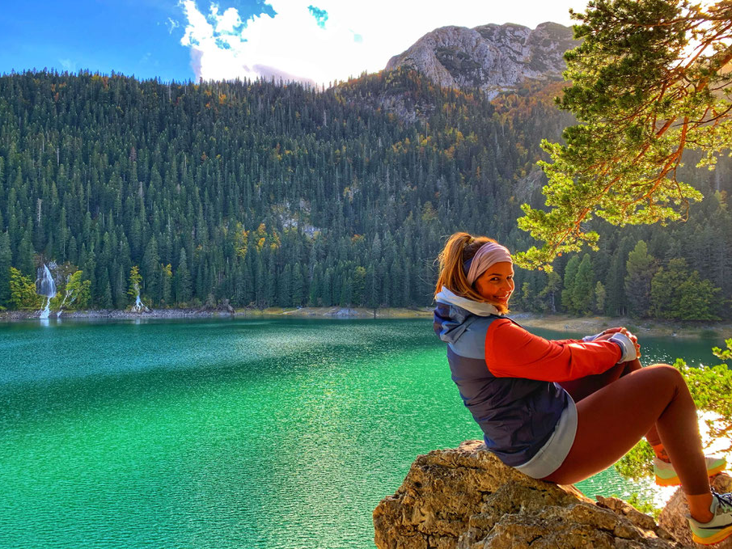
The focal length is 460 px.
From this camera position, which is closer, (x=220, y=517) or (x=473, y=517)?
(x=473, y=517)

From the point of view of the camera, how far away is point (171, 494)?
10.6 metres

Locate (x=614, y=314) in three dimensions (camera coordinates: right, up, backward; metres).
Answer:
(27.55, -4.41, -50.73)

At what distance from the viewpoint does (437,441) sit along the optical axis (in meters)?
14.3

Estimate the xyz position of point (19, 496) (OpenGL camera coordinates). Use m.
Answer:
(-7.99, -5.12, -10.53)

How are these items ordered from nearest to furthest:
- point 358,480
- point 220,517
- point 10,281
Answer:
point 220,517 < point 358,480 < point 10,281

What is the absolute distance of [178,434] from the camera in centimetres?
1500

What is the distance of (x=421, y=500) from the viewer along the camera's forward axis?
11.0 ft

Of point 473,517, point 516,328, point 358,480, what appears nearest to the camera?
point 516,328

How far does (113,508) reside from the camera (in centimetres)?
995

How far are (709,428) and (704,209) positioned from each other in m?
67.8

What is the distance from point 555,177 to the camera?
641 centimetres

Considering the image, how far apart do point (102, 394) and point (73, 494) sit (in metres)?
11.1

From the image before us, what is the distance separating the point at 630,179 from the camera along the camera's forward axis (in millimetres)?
6002

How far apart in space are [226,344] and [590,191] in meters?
36.2

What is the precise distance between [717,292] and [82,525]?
53932 mm

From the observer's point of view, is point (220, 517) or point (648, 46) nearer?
point (648, 46)

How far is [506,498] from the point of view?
2831 mm

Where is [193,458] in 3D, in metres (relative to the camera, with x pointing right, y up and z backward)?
(-4.87, -5.20, -12.93)

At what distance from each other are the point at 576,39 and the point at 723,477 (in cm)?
469

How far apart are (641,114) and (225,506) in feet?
34.2

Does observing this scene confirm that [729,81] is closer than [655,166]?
Yes

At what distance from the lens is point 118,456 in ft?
42.9
